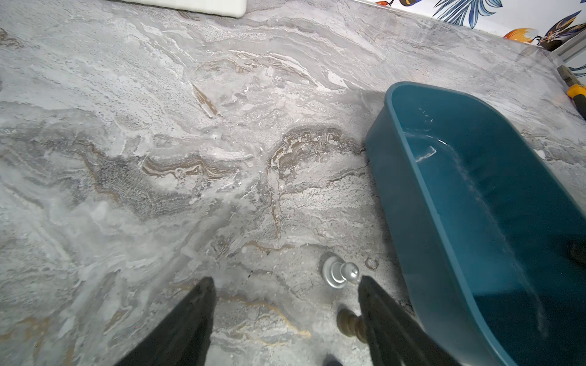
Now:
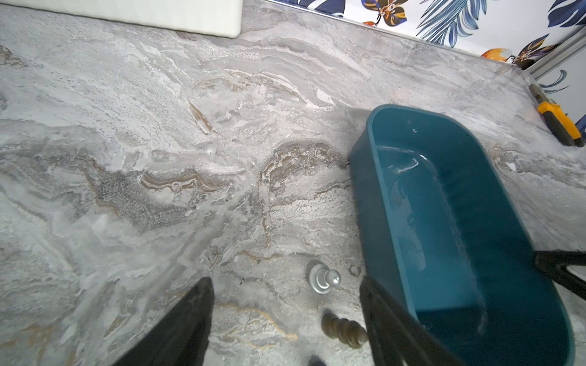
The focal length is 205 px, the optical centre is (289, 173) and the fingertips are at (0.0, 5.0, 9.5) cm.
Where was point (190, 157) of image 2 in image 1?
[194, 142]
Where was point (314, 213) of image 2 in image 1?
[327, 202]
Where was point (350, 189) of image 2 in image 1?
[366, 177]
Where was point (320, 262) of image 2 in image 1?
[334, 255]
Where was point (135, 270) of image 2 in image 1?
[136, 260]
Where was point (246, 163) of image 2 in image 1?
[253, 148]
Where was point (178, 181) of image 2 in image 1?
[181, 168]
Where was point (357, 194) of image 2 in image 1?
[375, 181]
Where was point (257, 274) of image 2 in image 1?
[266, 266]
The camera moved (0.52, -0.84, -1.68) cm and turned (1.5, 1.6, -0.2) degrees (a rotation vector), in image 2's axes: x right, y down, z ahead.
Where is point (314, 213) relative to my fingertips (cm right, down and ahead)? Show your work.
Match in image 1: (327, 202)
Lens distortion: small
With the camera's turn undone = (327, 202) rotated by (-1.5, -1.6, 0.2) degrees = (321, 207)
Disparity in x = 321 - 314 = 7 px, too small to triangulate
Depth by eye ~ 23.3 cm
Right of the camera ~ 2.9 cm
Down from the camera ~ 4.2 cm
From the fingertips = (right, down, depth) - fingertips = (2.9, 4.2, 23.3) - (0.0, 5.0, 9.5) = (2.9, -0.8, 13.8) cm
Between the fingers? no
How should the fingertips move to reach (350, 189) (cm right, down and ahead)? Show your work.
Match in image 1: (366, 177)
Lens distortion: small, but non-square pixels can throw off triangulation
Depth by eye ~ 25.8 cm
Right of the camera ~ 7.8 cm
Down from the camera ~ 1.9 cm
From the fingertips = (right, down, depth) - fingertips = (7.8, 1.9, 25.8) - (0.0, 5.0, 9.5) = (7.8, -3.1, 16.3) cm
Between the fingers? no
